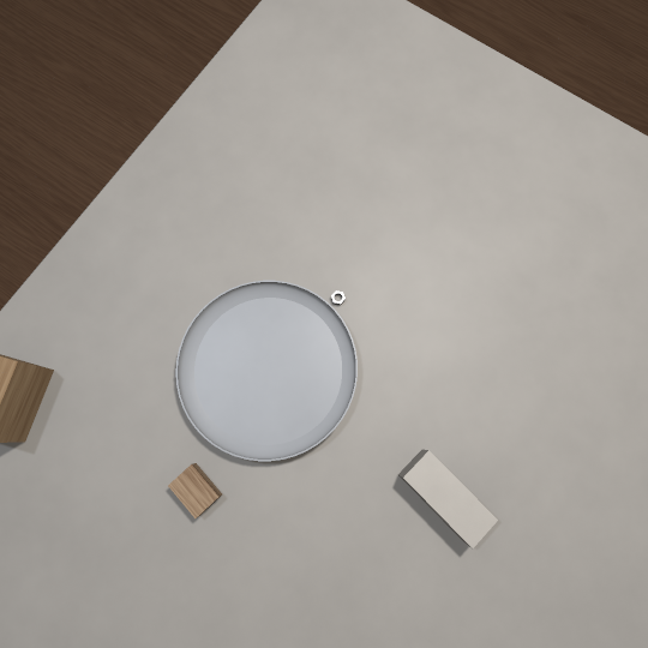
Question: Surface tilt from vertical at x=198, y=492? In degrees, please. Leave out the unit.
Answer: 90

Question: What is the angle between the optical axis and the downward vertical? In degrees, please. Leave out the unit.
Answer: 12

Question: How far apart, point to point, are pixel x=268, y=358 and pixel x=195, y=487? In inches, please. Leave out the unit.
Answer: 5.4

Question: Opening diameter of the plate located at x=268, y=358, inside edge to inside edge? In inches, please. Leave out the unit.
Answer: 6.7

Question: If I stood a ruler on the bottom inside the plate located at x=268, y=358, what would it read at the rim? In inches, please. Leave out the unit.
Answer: 0.5

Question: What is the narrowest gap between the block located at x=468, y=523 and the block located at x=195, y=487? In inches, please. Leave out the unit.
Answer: 6.6

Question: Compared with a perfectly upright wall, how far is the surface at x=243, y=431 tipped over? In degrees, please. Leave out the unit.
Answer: 90

